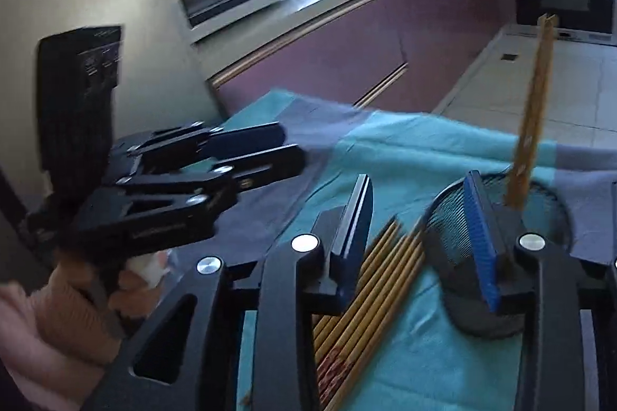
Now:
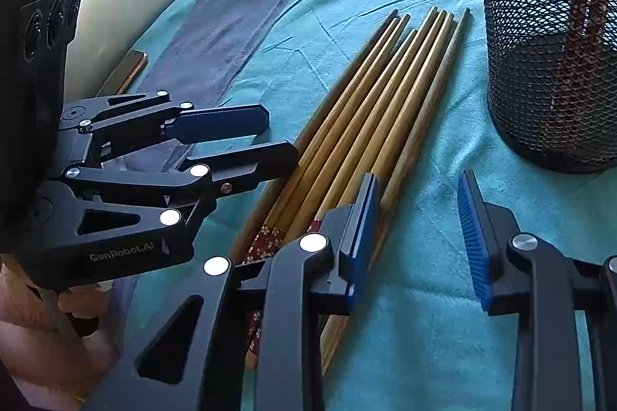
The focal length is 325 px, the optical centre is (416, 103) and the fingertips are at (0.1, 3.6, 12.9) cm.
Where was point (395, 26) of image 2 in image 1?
[393, 229]
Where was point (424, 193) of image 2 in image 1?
[398, 338]
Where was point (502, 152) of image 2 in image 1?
[444, 322]
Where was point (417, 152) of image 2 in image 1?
[395, 315]
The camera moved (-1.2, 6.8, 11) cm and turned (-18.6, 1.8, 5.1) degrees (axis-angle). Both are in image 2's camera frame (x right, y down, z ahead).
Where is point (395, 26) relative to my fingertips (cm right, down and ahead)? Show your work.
Match in image 1: (393, 229)
Lens distortion: too large to triangulate
Depth by eye ≈ 19.3 cm
Right of the camera = (x - centre x) × depth / focal length = (395 - 416) × 19.3 / 325 = -1.2 cm
Down from the camera = (y - centre y) × depth / focal length = (26 - 103) × 19.3 / 325 = -4.6 cm
From the fingertips = (right, down, depth) - fingertips = (-1.2, -4.6, 19.3) - (0.1, 3.6, 12.9) = (-1.3, -8.2, 6.4) cm
Is that point where the fingertips would close? no
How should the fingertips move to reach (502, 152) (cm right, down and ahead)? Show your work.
Match in image 1: (444, 322)
Lens distortion: too large to triangulate
Depth by eye ≈ 13.2 cm
Right of the camera = (x - centre x) × depth / focal length = (502 - 416) × 13.2 / 325 = 3.5 cm
Down from the camera = (y - centre y) × depth / focal length = (152 - 103) × 13.2 / 325 = 2.0 cm
From the fingertips = (right, down, depth) - fingertips = (3.5, 2.0, 13.2) - (0.1, 3.6, 12.9) = (3.4, -1.6, 0.3) cm
Is that point where the fingertips would close? maybe
